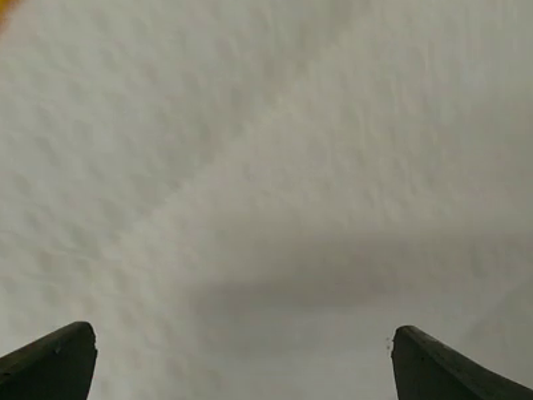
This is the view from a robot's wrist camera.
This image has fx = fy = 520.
Tell me the distance from the camera to the pillow @ (330, 219).
[A] 5 inches [B] 8 inches [C] 13 inches
B
Left of the end effector or right of it, where's the pillow @ (330, 219)?
[A] left [B] right
B
